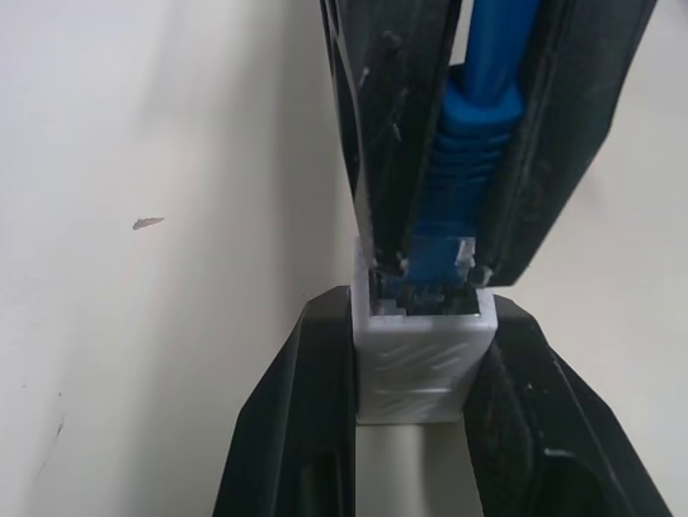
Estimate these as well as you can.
Which one's further back, pixel [136, 126] or the white coupler at pixel [422, 369]?
Answer:
Pixel [136, 126]
I'd like to know the distance between the white coupler at pixel [422, 369] and pixel [485, 346].
Answer:
0.4 inches
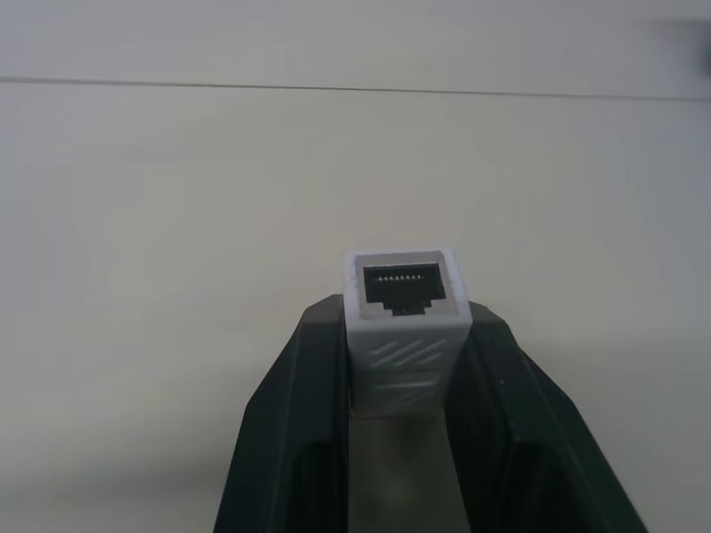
I'd like to know the distance between pixel [631, 506] and the tiny white boxy plastic coupler at pixel [406, 322].
Answer:
1.5 inches
